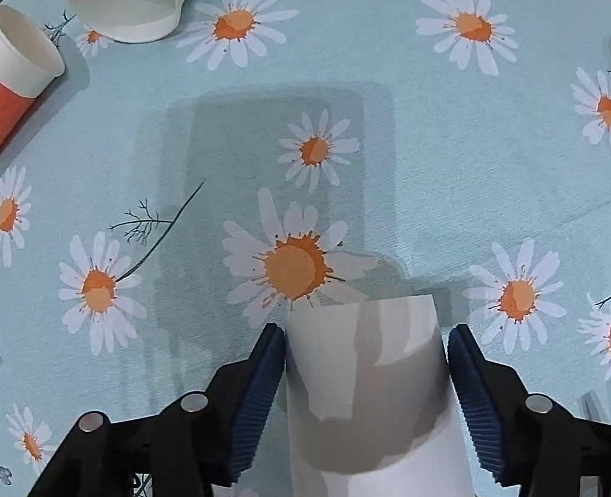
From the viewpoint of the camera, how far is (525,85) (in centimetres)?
15.6

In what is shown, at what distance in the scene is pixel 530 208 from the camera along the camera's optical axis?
0.496 ft

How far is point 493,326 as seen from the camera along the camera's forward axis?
0.149 metres

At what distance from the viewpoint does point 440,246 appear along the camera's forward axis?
6.06 inches

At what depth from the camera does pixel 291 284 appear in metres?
0.159

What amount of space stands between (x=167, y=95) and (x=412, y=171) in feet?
0.429

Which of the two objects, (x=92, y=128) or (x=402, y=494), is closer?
(x=402, y=494)

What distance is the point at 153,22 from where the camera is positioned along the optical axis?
0.172 metres

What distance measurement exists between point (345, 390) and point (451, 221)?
9.2 cm

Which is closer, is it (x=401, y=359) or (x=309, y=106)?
(x=401, y=359)

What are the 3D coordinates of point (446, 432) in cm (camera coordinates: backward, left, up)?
(-10.1, -4.3, -5.9)

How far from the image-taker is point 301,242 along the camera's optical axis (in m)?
0.160

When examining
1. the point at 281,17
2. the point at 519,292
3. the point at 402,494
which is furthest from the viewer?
the point at 281,17

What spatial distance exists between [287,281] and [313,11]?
142mm

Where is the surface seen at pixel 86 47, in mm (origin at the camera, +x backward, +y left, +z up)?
(-183, 150, 127)

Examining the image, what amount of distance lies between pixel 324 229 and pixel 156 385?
4.39 inches

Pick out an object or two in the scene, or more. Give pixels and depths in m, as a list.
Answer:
- daisy tablecloth [425,138]: 0.158 m

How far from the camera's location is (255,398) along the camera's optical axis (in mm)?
92
